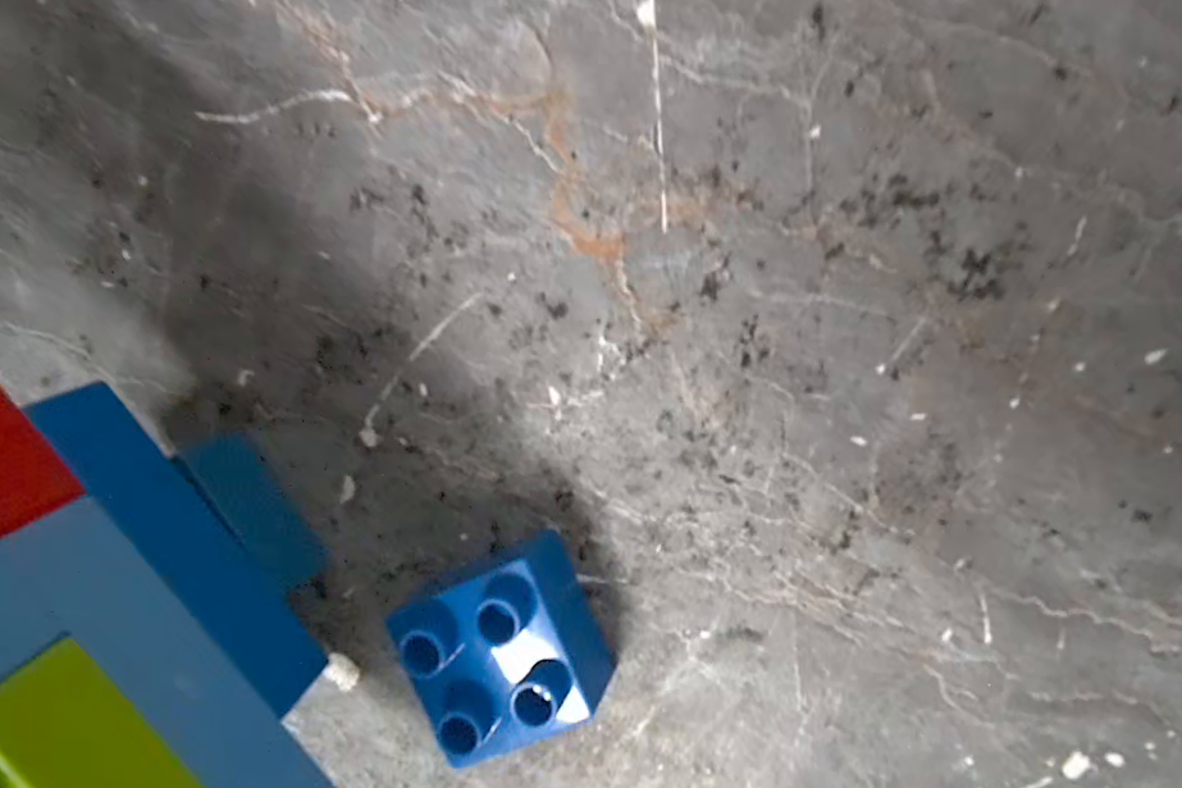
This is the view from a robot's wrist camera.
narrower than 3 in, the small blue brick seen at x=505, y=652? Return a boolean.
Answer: True
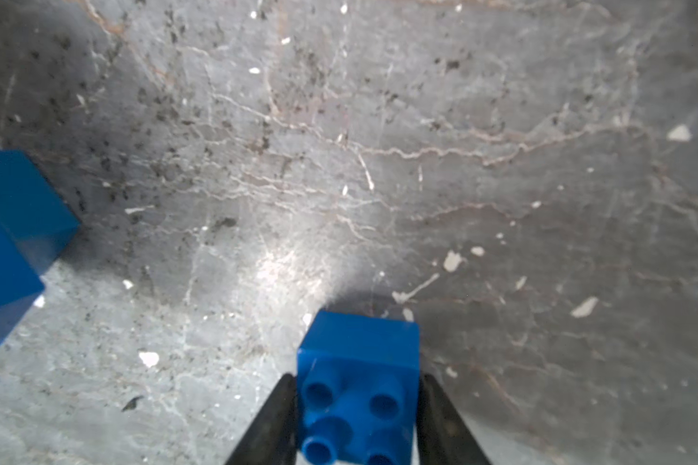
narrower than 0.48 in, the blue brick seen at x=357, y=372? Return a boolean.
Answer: False
